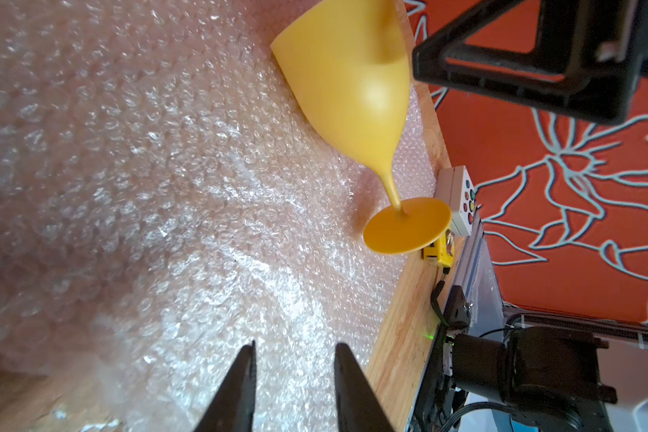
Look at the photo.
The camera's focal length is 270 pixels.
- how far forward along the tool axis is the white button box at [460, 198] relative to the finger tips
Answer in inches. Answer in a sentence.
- Along where the gripper points, the separation between its tips and the white button box at [460, 198] is 10.6 in.
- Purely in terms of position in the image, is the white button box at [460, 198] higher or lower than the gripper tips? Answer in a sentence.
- The white button box at [460, 198] is higher in the image.
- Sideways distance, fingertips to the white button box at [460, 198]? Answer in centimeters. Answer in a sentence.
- The left-right offset of the white button box at [460, 198] with respect to the end effector is 22.9 cm to the right.
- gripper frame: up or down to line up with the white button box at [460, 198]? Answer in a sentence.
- To aim directly at the white button box at [460, 198], the end effector must shift, in its own frame, down.
